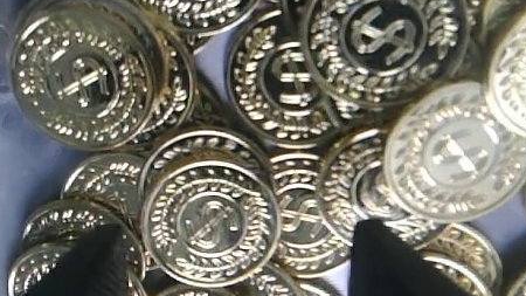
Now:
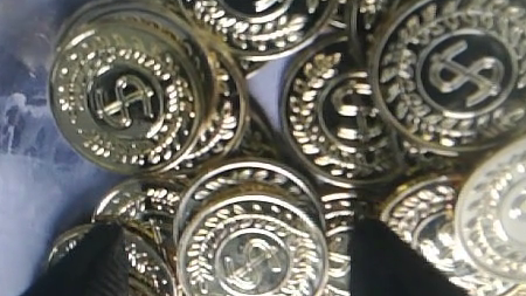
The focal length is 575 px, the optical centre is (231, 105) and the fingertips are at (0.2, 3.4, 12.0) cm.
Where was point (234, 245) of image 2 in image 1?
[193, 208]
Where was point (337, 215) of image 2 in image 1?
[284, 175]
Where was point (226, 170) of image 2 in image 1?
[180, 139]
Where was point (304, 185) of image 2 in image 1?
[253, 149]
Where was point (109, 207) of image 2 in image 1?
[76, 183]
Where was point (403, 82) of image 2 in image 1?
[330, 47]
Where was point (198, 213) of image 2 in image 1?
[157, 181]
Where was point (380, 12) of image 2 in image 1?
out of view
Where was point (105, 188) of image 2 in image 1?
[71, 166]
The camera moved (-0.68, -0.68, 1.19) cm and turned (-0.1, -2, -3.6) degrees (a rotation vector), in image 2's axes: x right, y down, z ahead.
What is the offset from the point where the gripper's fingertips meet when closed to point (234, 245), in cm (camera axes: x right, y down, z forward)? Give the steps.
Same point in image 1: (193, 208)
Lens distortion: small
Corrected for the turn = (193, 208) rotated by (0.1, 2, 3.6) degrees = (207, 205)
Disparity in y = 205 - 245 = -40 px
Pixels from centre = 205 - 105 = 100 px
Depth = (focal length * move down - pixels from centre * move ahead) / disparity = (575 * (-0.68) - 100 * 1.19) / (-40) = (-391 - 119) / (-40) = -510 / (-40) = 12.8 cm
Right of the camera = (x - centre x) * depth / focal length = (234 - 231) * 12.8 / 575 = 0.1 cm
Down from the camera = (y - centre y) * depth / focal length = (245 - 105) * 12.8 / 575 = 3.1 cm
From the fingertips = (right, down, depth) - fingertips = (0.1, 3.1, 12.8) - (0.2, 3.4, 12.0) = (-0.1, -0.3, 0.8) cm
Between the fingers? maybe
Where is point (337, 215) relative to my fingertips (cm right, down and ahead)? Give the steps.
Same point in image 1: (284, 175)
Lens distortion: small
Corrected for the turn = (284, 175) rotated by (0.1, 2, 3.6) degrees = (300, 178)
Disparity in x = 300 - 337 = -37 px
Pixels from centre = 300 - 231 = 69 px
Depth = (focal length * move right - pixels from centre * move ahead) / disparity = (575 * (-0.68) - 69 * 1.19) / (-37) = (-391 - 82.11) / (-37) = -473.11 / (-37) = 12.8 cm
Right of the camera = (x - centre x) * depth / focal length = (337 - 231) * 12.8 / 575 = 2.4 cm
Down from the camera = (y - centre y) * depth / focal length = (215 - 105) * 12.8 / 575 = 2.4 cm
From the fingertips = (right, down, depth) - fingertips = (2.4, 2.4, 12.8) - (0.2, 3.4, 12.0) = (2.2, -1.0, 0.8) cm
Between the fingers? maybe
